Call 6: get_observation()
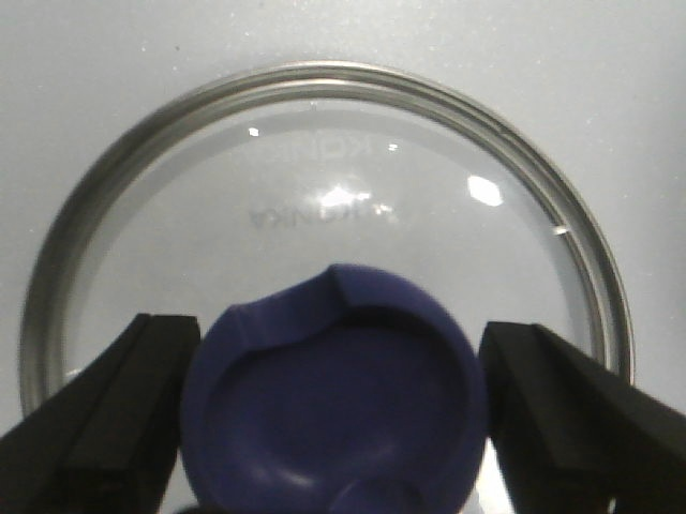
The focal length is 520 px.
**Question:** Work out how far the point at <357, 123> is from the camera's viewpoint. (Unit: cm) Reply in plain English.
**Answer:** The distance between the camera and the point at <357, 123> comes out to 16.6 centimetres.

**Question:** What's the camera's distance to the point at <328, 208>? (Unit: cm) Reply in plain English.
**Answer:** From the viewpoint of this photo, the point at <328, 208> is 16.5 centimetres away.

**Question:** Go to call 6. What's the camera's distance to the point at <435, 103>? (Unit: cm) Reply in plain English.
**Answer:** Judging by eye, the point at <435, 103> is 16.4 centimetres from the camera.

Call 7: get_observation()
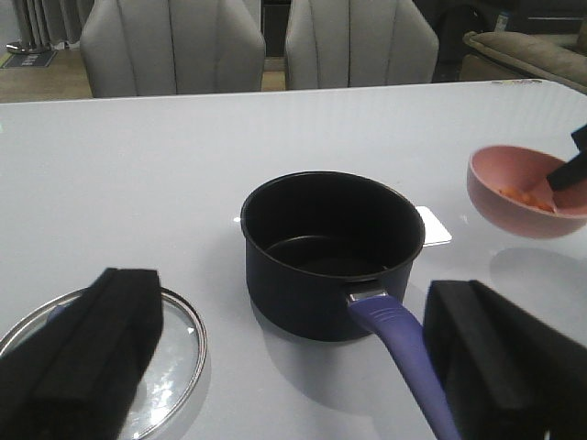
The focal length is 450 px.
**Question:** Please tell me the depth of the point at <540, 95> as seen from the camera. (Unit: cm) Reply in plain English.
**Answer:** Along the camera's viewing axis, the point at <540, 95> is 98.9 centimetres out.

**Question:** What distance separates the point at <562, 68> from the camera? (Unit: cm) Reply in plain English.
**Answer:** From where the picture was taken, the point at <562, 68> is about 140.5 centimetres away.

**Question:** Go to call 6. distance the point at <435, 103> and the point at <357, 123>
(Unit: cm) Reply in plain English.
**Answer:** Taking depth into account, the point at <435, 103> and the point at <357, 123> are 2.5 centimetres apart.

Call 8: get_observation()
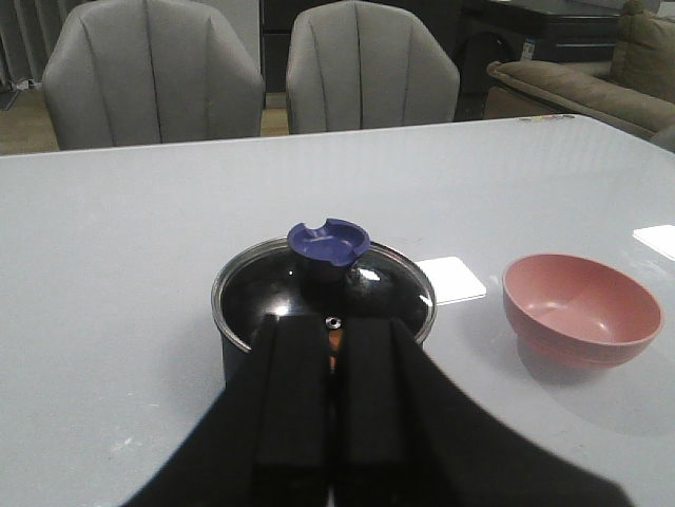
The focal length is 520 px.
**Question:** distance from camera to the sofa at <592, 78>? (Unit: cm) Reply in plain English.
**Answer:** The photo places the sofa at <592, 78> at a depth of 153.7 centimetres.

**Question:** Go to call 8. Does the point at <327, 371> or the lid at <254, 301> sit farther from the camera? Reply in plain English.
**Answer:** Of the two, the point at <327, 371> and the lid at <254, 301>, the farther is the lid at <254, 301>.

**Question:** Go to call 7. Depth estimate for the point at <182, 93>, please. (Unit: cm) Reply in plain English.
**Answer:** The depth at the point at <182, 93> is 130.0 centimetres.

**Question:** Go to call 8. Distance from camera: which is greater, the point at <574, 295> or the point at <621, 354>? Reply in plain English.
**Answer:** Between the point at <621, 354> and the point at <574, 295>, the one that lies farther from the camera is the point at <574, 295>.

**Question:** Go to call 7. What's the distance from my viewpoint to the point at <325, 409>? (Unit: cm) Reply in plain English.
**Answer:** Judging by eye, the point at <325, 409> is 35.1 centimetres from the camera.

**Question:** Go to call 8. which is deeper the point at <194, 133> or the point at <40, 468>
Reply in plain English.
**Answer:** As for the point at <194, 133> and the point at <40, 468>, the farther away is the point at <194, 133>.

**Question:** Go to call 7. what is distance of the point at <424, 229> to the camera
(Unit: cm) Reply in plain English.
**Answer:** The point at <424, 229> has a depth from the camera of 40.2 centimetres.

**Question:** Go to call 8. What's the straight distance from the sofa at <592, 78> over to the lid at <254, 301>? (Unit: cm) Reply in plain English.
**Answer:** The distance from the sofa at <592, 78> to the lid at <254, 301> is 148.6 centimetres.

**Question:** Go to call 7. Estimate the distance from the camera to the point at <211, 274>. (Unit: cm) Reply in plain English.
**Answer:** From where the picture was taken, the point at <211, 274> is about 46.8 centimetres away.

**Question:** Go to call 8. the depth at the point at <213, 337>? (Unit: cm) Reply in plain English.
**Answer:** The distance from the camera to the point at <213, 337> is 47.6 centimetres.

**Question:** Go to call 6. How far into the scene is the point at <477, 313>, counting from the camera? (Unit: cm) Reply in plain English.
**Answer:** The point at <477, 313> appears at a camera distance of 16.6 centimetres.

